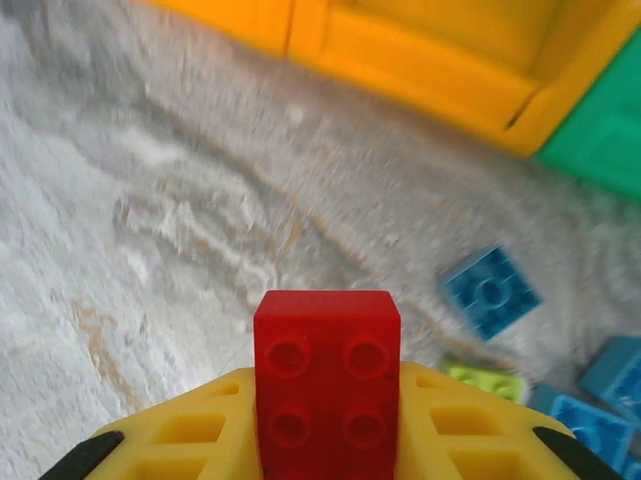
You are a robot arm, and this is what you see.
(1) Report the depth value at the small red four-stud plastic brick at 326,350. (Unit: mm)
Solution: About 78 millimeters
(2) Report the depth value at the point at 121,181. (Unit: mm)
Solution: About 211 millimeters
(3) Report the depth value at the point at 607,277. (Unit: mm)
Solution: About 191 millimeters
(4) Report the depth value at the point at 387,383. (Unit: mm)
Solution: About 78 millimeters
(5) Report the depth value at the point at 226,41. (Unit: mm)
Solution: About 214 millimeters
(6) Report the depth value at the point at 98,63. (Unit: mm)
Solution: About 218 millimeters
